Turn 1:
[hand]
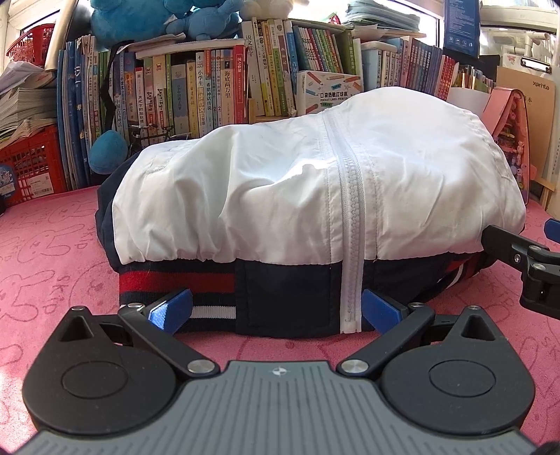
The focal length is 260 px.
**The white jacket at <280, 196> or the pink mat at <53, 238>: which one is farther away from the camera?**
The pink mat

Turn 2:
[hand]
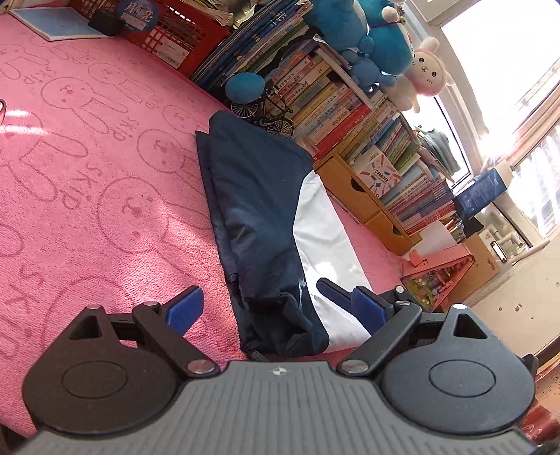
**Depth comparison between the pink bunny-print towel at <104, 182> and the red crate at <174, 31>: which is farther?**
The red crate

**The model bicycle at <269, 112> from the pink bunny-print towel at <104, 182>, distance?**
0.457 m

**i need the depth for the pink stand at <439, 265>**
0.681 m

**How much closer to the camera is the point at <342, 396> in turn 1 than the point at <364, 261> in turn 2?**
0.498 m

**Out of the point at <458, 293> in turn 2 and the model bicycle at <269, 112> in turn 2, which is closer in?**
The model bicycle at <269, 112> in turn 2

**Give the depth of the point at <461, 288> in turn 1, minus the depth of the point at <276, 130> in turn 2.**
-0.381 m

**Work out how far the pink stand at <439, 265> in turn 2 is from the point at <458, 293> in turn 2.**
0.215 m

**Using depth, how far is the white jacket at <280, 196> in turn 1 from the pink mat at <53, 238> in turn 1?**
0.306 m

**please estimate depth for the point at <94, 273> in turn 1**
0.198 m

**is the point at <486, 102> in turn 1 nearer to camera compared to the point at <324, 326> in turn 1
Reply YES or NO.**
NO

